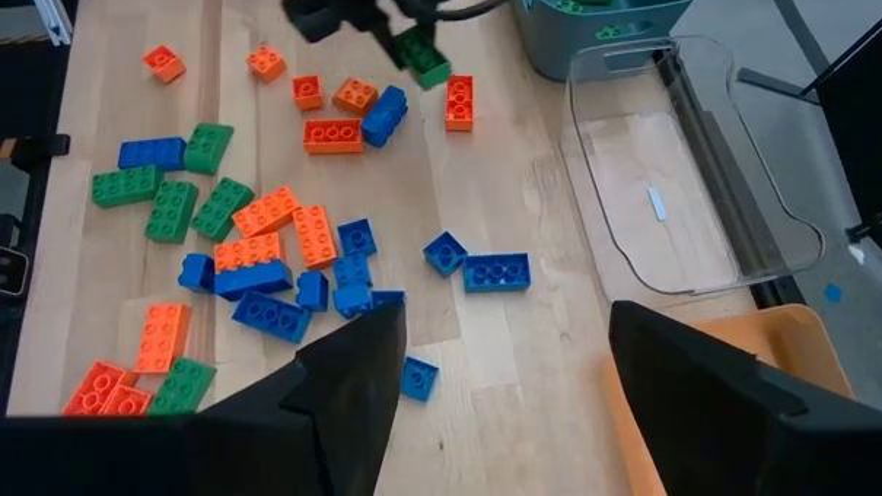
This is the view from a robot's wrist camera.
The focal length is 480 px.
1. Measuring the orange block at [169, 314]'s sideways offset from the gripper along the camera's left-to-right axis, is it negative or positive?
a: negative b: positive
a: negative
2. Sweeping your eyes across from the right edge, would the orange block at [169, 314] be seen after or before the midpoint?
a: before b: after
b: after
